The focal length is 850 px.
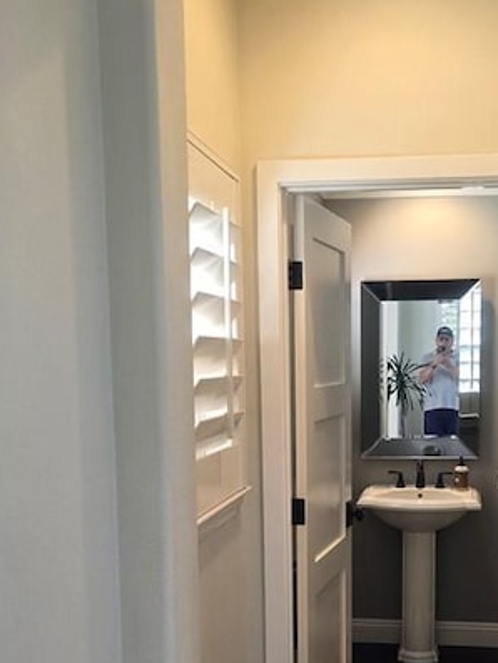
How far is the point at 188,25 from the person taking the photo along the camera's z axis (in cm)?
227

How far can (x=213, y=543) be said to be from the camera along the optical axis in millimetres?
2301

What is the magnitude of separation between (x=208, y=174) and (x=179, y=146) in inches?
20.1

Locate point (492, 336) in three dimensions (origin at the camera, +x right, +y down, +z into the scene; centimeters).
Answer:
(124, 2, 425)

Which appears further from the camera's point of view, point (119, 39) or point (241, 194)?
point (241, 194)

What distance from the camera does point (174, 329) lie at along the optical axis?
1.74 meters

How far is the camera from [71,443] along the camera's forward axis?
1486mm

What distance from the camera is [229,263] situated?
8.21 feet

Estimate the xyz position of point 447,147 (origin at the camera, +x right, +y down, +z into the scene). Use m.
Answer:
(0.59, -0.54, 2.56)

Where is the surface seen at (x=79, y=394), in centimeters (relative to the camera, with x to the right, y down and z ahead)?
(-29, 12, 153)

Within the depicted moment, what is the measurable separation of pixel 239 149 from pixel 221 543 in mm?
1189

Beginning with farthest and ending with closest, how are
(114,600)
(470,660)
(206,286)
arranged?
(470,660) > (206,286) > (114,600)

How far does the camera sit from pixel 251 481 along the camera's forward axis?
8.71ft

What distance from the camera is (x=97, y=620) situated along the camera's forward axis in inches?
61.0

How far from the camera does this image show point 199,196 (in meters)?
2.23

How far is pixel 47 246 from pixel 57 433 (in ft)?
0.99

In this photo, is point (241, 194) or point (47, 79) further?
point (241, 194)

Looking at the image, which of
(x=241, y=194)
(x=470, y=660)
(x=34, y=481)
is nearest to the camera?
(x=34, y=481)

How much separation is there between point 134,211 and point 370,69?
4.02ft

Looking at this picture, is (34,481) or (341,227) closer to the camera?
(34,481)

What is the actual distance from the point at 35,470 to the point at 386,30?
1.81m

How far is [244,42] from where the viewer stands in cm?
271

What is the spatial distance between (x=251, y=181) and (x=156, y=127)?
3.42 feet
